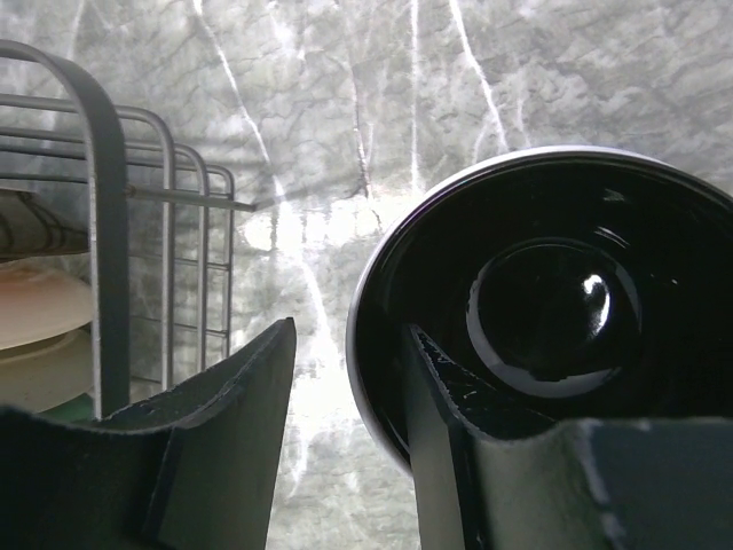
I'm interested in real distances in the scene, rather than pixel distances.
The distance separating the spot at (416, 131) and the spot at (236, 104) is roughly 8.3 cm.
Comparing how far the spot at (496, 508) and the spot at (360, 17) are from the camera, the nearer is the spot at (496, 508).
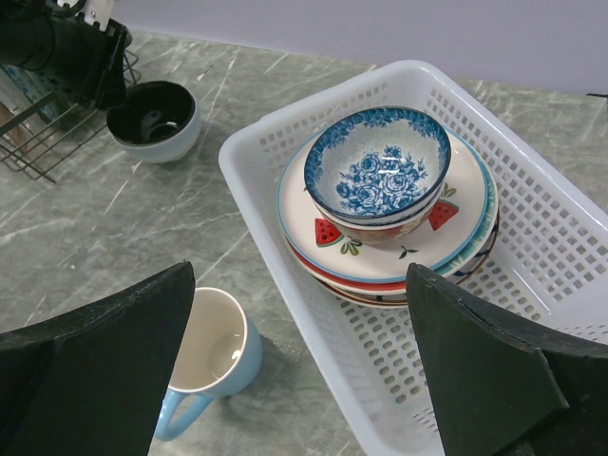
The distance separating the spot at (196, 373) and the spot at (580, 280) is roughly 36.0 cm.
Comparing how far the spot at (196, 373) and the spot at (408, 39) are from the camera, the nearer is the spot at (196, 373).
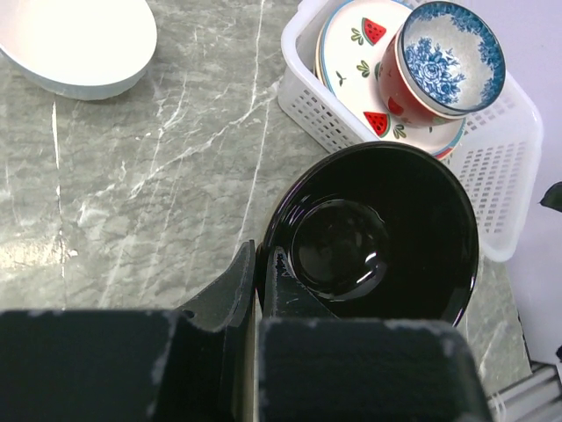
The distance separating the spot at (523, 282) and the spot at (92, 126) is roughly 64.1 cm.
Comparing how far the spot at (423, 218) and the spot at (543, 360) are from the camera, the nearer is the spot at (423, 218).
